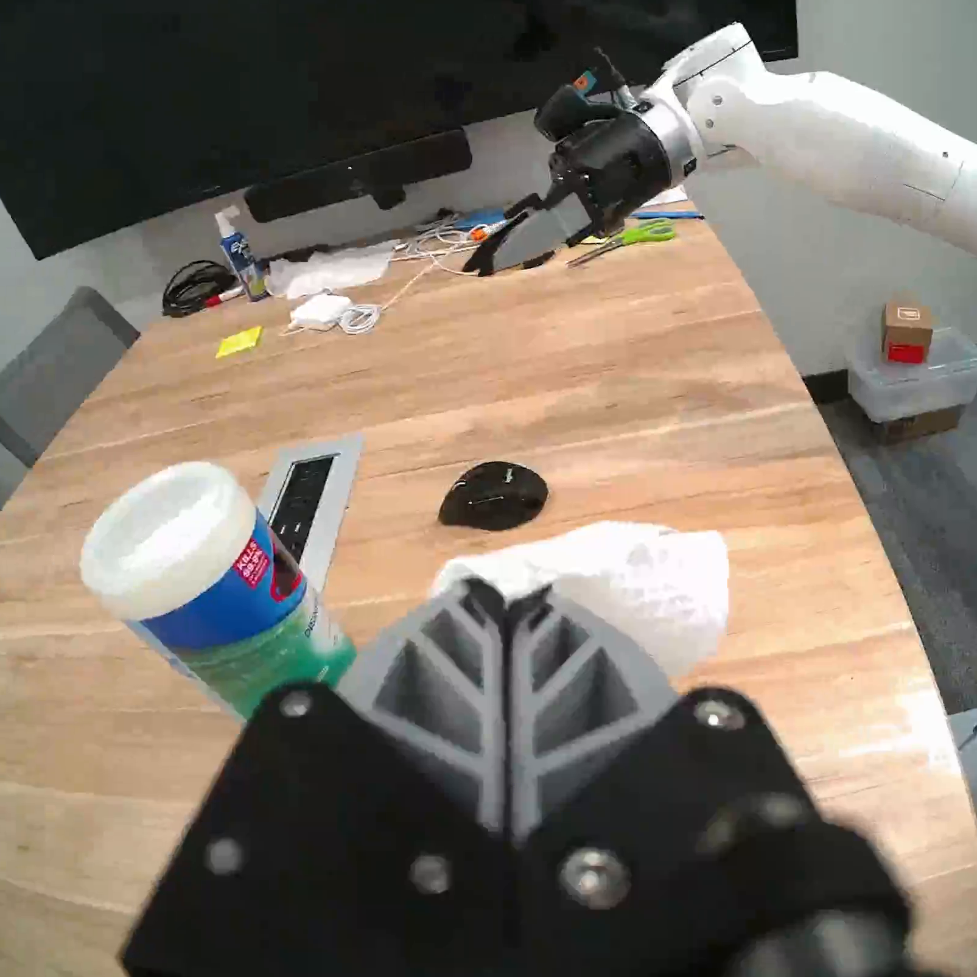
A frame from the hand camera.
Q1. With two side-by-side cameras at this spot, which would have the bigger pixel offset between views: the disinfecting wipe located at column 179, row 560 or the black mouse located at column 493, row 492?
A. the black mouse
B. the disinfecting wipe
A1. B

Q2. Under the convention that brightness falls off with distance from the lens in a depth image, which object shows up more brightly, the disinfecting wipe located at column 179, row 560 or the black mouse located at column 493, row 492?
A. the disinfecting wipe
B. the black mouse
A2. A

